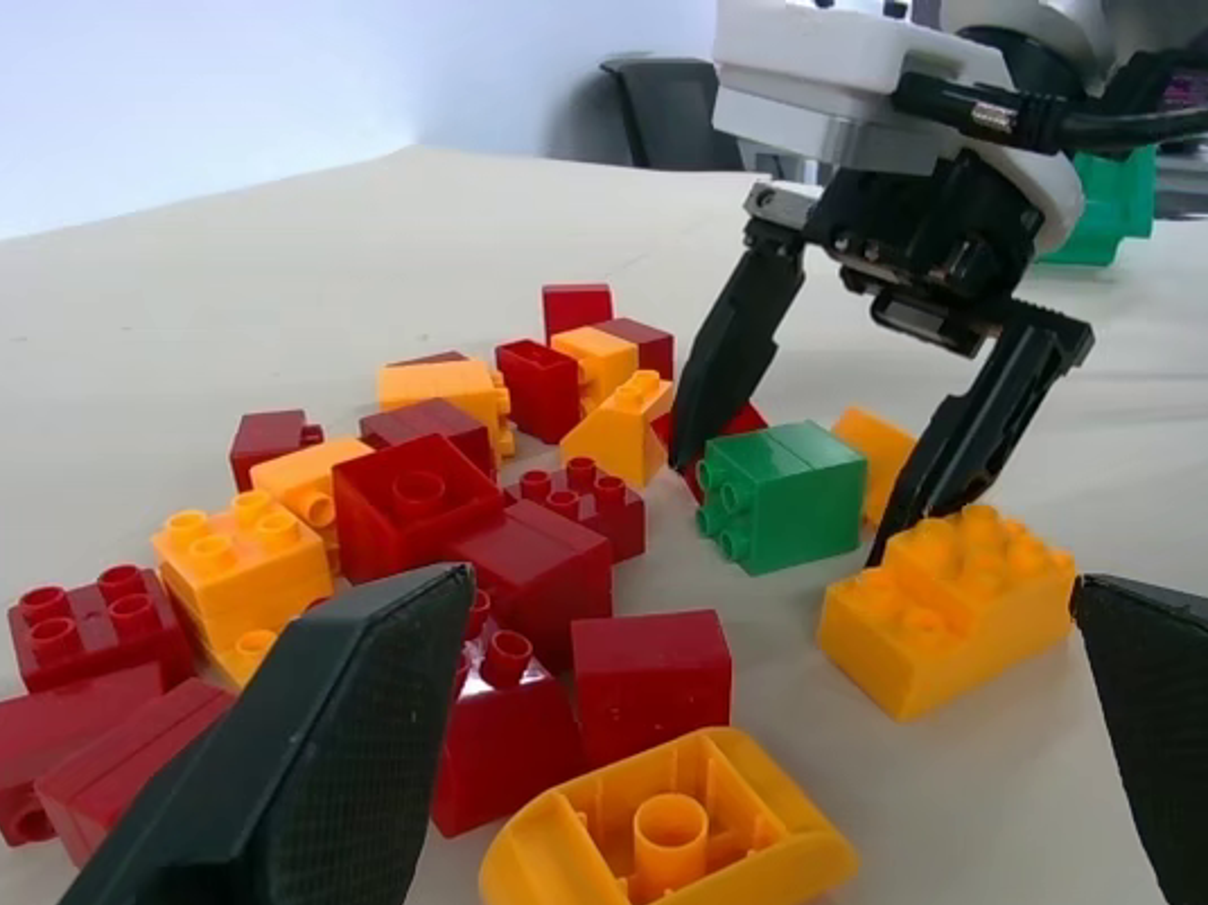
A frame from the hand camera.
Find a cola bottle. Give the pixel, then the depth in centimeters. This image doesn't seem to have a cola bottle in it.
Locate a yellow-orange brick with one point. (x=951, y=605)
